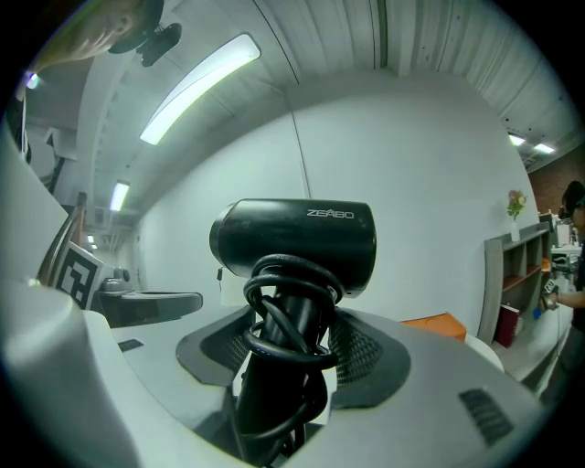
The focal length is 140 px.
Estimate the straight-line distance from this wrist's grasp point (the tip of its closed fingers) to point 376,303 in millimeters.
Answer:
720

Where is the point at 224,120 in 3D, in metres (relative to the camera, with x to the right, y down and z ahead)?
(-0.722, -1.211, 1.111)

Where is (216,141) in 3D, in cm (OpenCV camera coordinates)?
(-78.2, -95.8, 113.7)

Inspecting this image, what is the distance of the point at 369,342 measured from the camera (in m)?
0.053

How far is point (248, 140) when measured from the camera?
0.973 m

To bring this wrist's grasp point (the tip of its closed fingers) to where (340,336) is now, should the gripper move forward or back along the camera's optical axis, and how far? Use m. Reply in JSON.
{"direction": "back", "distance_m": 0.029}

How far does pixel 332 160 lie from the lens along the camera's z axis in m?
0.728

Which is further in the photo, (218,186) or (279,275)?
(218,186)

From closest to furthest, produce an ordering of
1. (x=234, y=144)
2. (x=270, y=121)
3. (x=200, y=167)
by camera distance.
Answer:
(x=270, y=121), (x=234, y=144), (x=200, y=167)

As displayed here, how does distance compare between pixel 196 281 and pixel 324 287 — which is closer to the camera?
pixel 324 287

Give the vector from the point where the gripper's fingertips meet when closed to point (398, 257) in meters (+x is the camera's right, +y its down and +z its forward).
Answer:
(0.528, 0.054, 0.476)

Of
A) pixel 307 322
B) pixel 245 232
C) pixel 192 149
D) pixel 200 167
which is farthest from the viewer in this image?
pixel 192 149

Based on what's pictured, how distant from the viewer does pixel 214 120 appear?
3.520ft

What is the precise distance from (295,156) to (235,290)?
0.827 m

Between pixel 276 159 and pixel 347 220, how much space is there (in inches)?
36.60

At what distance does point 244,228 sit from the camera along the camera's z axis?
102 mm

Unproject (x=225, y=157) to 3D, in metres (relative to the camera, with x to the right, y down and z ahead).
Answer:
(-0.597, -0.685, 1.050)

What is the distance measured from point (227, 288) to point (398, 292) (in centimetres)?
81.9

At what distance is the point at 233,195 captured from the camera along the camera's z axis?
0.970 m

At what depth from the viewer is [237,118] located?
106.5cm

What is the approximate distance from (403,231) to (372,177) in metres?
0.322

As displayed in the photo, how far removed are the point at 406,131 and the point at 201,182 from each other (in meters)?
1.673

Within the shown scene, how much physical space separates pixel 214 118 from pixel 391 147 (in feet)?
5.264

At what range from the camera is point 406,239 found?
0.574 m

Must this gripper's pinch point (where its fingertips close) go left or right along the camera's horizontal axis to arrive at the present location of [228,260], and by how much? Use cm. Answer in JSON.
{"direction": "left", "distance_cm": 4.6}

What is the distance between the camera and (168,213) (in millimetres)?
1380

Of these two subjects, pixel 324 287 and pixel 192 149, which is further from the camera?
pixel 192 149
